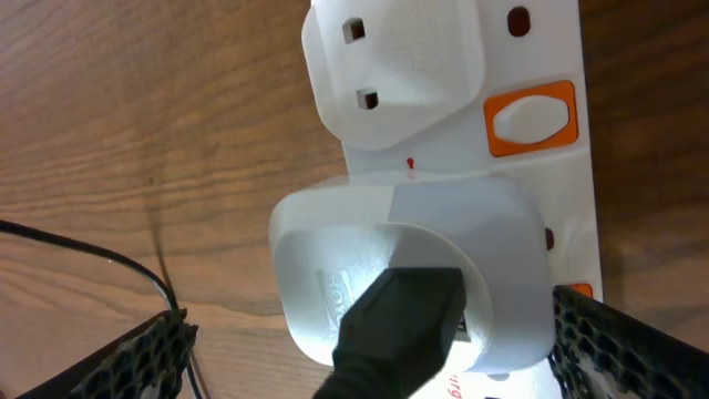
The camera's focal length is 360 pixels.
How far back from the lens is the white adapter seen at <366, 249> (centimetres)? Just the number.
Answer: 8
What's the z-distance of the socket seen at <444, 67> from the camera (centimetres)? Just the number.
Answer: 9
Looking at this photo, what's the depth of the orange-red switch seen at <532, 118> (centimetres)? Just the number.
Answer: 9
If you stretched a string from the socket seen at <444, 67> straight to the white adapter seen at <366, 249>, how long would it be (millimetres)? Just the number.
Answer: 49
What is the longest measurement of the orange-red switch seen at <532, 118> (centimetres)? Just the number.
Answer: 2
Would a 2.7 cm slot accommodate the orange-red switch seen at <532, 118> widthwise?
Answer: yes
